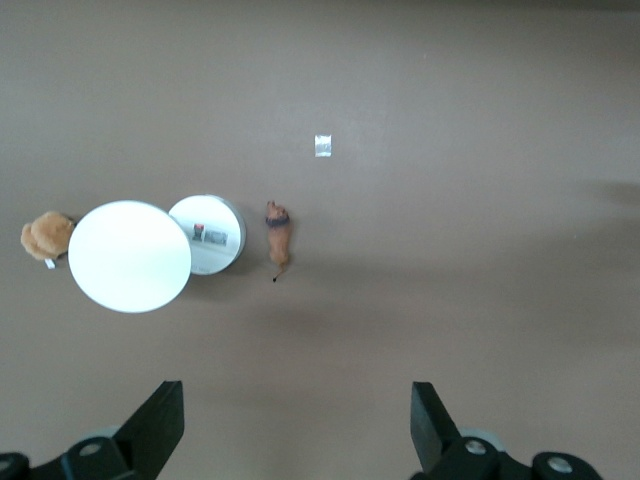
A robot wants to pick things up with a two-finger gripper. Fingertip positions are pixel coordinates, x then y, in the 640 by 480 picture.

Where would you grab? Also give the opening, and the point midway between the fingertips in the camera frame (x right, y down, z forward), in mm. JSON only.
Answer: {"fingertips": [[252, 226], [305, 231]], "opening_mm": 76, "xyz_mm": [-64, -22, 560]}

